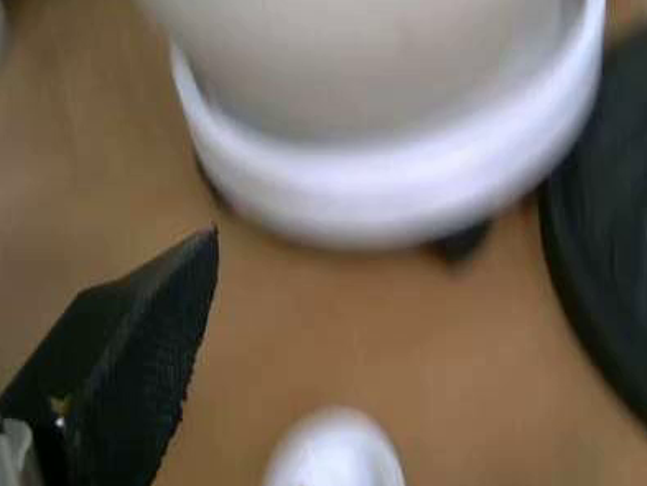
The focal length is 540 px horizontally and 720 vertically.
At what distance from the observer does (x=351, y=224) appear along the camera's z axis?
0.398m

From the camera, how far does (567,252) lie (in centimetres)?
36.4

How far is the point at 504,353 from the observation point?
14.78 inches

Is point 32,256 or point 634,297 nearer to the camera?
point 634,297

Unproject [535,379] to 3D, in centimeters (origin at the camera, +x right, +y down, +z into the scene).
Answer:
(15.0, 7.2, 36.0)

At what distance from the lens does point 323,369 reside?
406mm

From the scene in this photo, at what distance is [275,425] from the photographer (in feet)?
1.287

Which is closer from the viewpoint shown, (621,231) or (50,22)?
(621,231)

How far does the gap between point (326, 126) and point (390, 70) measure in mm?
62

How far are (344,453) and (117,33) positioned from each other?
56.7 cm

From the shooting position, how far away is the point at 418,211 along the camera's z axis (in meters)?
0.383

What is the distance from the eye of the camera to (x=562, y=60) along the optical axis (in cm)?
38.8

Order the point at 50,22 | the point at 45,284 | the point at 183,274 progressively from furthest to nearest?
the point at 50,22
the point at 45,284
the point at 183,274

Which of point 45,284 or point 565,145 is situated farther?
point 45,284

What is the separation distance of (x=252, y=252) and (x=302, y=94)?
5.58 inches

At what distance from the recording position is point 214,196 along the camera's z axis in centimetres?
53.2

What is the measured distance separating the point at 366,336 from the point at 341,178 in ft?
0.308

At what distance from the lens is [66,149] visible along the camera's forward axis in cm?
62.3

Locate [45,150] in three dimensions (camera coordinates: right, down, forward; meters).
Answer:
(-0.305, -0.076, 0.629)

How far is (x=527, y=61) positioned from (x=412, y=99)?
0.315ft

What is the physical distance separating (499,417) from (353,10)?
22.3 centimetres

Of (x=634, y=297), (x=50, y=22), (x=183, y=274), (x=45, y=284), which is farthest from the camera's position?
(x=50, y=22)

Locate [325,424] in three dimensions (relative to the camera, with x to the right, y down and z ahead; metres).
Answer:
(0.002, 0.094, 0.371)
